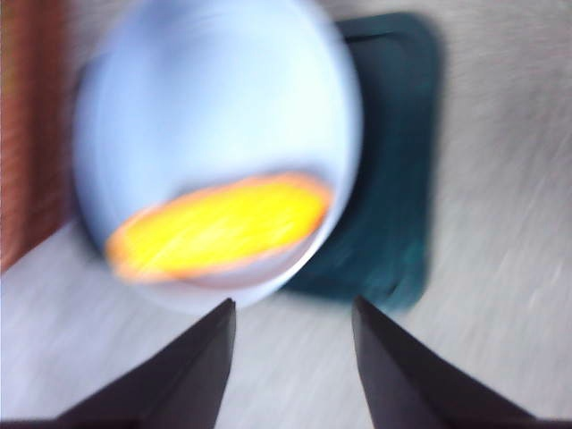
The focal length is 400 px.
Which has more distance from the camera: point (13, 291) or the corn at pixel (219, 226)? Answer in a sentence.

Point (13, 291) is the more distant one.

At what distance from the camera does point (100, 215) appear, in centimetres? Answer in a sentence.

That's 27.5 centimeters.

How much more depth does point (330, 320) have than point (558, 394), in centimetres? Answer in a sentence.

Point (330, 320) is 5.0 centimeters farther back.

